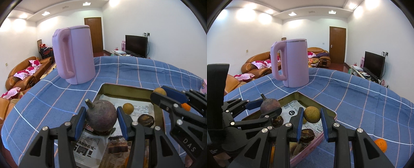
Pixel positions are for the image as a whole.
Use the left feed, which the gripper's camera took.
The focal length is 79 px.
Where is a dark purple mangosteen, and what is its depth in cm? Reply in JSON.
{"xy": [101, 116], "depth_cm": 9.6}
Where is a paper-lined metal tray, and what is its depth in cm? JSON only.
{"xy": [124, 89], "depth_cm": 20.0}
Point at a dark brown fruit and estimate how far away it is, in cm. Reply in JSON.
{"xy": [146, 119], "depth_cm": 13.0}
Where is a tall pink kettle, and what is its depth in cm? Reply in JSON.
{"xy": [73, 54], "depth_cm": 22.8}
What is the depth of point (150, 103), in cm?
18.7
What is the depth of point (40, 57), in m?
2.791
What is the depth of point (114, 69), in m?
0.344
